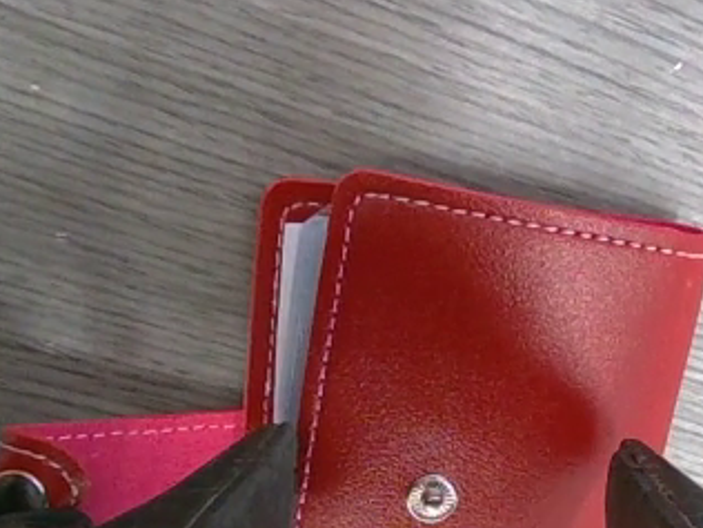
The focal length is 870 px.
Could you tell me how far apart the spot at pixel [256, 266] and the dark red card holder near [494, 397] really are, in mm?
46 millimetres
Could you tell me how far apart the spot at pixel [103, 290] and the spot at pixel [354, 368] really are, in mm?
45 millimetres
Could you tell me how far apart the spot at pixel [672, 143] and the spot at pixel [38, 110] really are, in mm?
109 millimetres
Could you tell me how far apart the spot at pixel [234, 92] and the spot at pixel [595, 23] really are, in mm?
63 millimetres
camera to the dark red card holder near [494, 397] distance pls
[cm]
14.7 centimetres
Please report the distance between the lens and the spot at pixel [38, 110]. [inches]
5.8 inches
